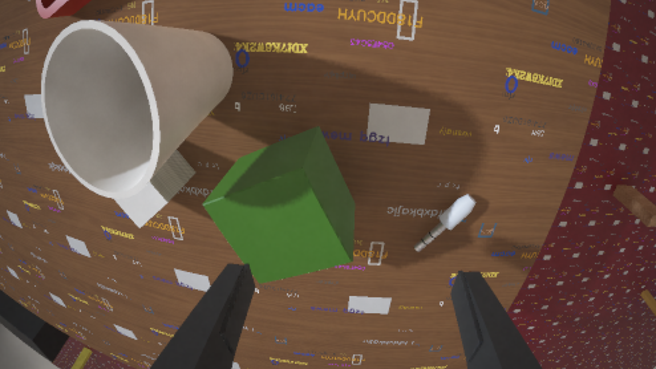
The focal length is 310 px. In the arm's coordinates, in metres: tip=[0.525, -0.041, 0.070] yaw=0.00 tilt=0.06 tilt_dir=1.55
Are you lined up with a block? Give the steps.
Block: at (286, 209)
Going straight down, the gripper lands at: (356, 173)
Offset right in the image ≈ -0.033 m
Offset up in the image ≈ 0.010 m, ignoring height (the point only appears below the landing spot because of the viewpoint)
Image right, in the arm's axes = (cos(yaw), sin(yaw)) = (cos(0.00), sin(0.00)) = (1.000, 0.000)
Image up, in the arm's axes = (-sin(yaw), cos(yaw)) = (0.000, 1.000)
Move = offset right × image right + offset up × image up = -0.033 × (1.000, 0.000) + 0.010 × (0.000, 1.000) = (-0.033, 0.010) m
Target = tip + move = (0.525, -0.041) + (-0.033, 0.010) = (0.492, -0.031) m
Distance to move = √((-0.033)² + 0.010²) = 0.034 m
Lined up (within 0.02 m)? 0.034 ≥ 0.02, so no
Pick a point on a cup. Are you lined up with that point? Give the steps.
Cup: at (114, 100)
Going straight down, the gripper lands at: (356, 173)
Offset right in the image ≈ -0.131 m
Offset up in the image ≈ 0.063 m
Image right, in the arm's axes = (cos(yaw), sin(yaw)) = (cos(0.00), sin(0.00)) = (1.000, 0.000)
Image up, in the arm's axes = (-sin(yaw), cos(yaw)) = (0.000, 1.000)
Move = offset right × image right + offset up × image up = -0.131 × (1.000, 0.000) + 0.063 × (0.000, 1.000) = (-0.131, 0.063) m
Target = tip + move = (0.525, -0.041) + (-0.131, 0.063) = (0.394, 0.022) m
Distance to move = √((-0.131)² + 0.063²) = 0.145 m
Lined up (within 0.02 m)? 0.145 ≥ 0.02, so no
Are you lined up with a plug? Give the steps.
Plug: at (448, 219)
Going straight down, the gripper lands at: (356, 173)
Offset right in the image ≈ 0.063 m
Offset up in the image ≈ -0.028 m
Image right, in the arm's axes = (cos(yaw), sin(yaw)) = (cos(0.00), sin(0.00)) = (1.000, 0.000)
Image up, in the arm's axes = (-sin(yaw), cos(yaw)) = (0.000, 1.000)
Move = offset right × image right + offset up × image up = 0.063 × (1.000, 0.000) + (-0.028) × (0.000, 1.000) = (0.063, -0.028) m
Target = tip + move = (0.525, -0.041) + (0.063, -0.028) = (0.588, -0.069) m
Distance to move = √(0.063² + (-0.028)²) = 0.069 m
Lined up (within 0.02 m)? 0.069 ≥ 0.02, so no
